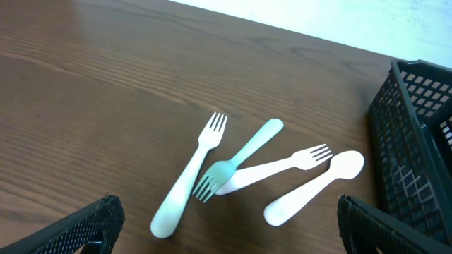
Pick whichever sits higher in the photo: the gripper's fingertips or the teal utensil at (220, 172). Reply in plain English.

In the photo, the teal utensil at (220, 172) appears higher than the gripper's fingertips.

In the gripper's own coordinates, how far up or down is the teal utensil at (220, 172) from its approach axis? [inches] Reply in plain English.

The up/down offset of the teal utensil at (220, 172) from the tool axis, in the gripper's frame, is 3.2 inches down.

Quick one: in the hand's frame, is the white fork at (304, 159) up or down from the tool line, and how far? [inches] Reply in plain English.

For the arm to point straight at the white fork at (304, 159), its up/down shift in the tool frame is 3.5 inches down.

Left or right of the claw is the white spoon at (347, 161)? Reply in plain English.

Relative to the gripper, the white spoon at (347, 161) is on the right.

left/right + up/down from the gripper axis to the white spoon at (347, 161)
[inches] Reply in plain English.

The in-plane displacement from the gripper axis to the white spoon at (347, 161) amounts to 6.0 inches right and 3.7 inches down.

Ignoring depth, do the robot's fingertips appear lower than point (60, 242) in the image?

No.

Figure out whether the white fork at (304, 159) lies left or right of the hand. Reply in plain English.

Relative to the gripper, the white fork at (304, 159) is on the right.

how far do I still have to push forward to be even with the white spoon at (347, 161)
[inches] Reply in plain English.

The white spoon at (347, 161) lies ahead of the gripper tips, along the gripper axis, by 6.7 inches.

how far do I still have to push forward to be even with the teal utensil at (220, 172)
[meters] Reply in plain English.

To be level with the teal utensil at (220, 172), the gripper must still advance 0.130 meters.

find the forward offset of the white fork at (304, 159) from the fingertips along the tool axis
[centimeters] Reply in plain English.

The forward offset of the white fork at (304, 159) from the gripper's fingertips along the tool axis is 16.7 centimeters.

